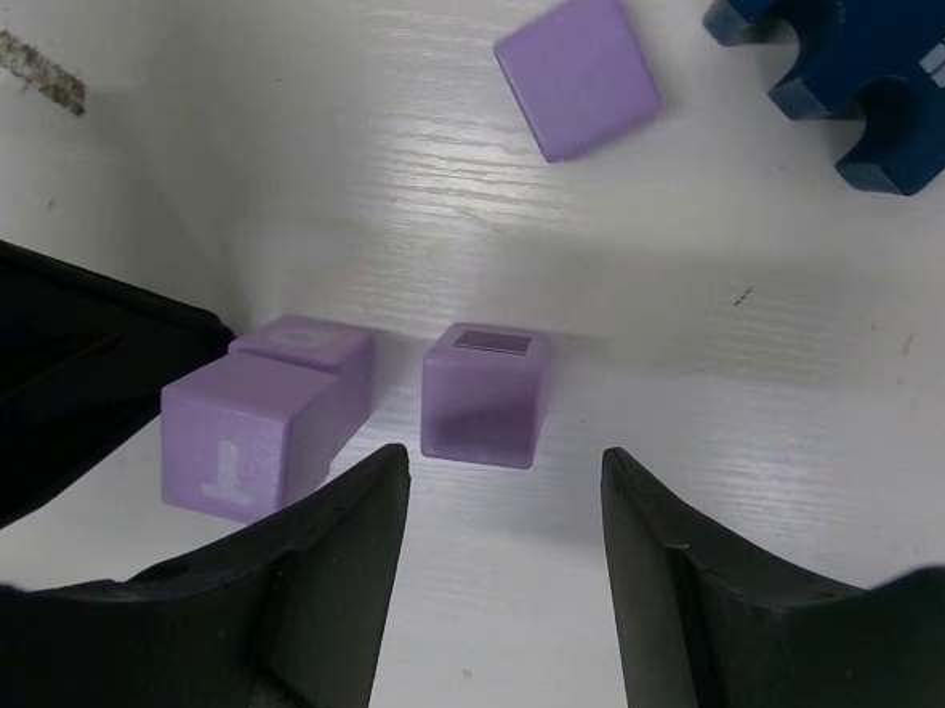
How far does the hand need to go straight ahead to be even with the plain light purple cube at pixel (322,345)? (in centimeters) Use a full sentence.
Measured along the approach axis, the fingertips are short of the plain light purple cube at pixel (322,345) by 3.4 centimeters.
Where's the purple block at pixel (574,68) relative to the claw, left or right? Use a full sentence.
From the hand's current position, the purple block at pixel (574,68) is to the right.
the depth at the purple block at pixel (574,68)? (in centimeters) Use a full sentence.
The purple block at pixel (574,68) has a depth from the camera of 15.0 centimeters.
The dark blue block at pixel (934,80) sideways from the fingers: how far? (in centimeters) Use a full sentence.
To line the gripper up with the dark blue block at pixel (934,80), it needs to move 8.7 centimeters right.
